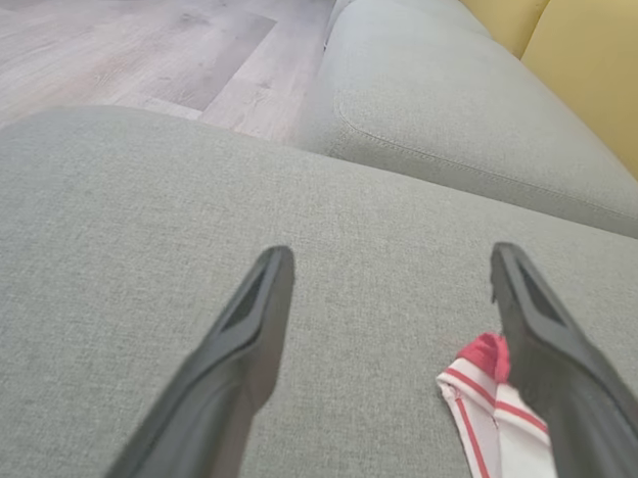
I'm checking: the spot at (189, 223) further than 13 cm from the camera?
Yes.
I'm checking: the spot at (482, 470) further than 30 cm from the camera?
No.
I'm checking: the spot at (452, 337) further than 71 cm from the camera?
No.
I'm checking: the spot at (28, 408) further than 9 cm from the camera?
Yes.
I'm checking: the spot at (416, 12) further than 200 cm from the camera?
No.
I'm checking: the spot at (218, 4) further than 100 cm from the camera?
Yes.
